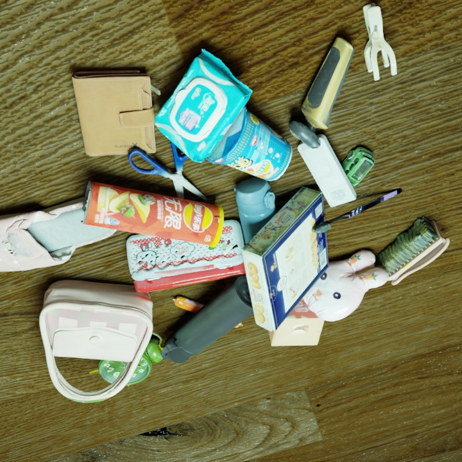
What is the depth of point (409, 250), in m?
1.07
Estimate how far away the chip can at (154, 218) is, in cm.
93.5
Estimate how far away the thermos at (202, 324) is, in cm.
109.1
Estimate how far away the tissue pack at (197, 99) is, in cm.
82.6
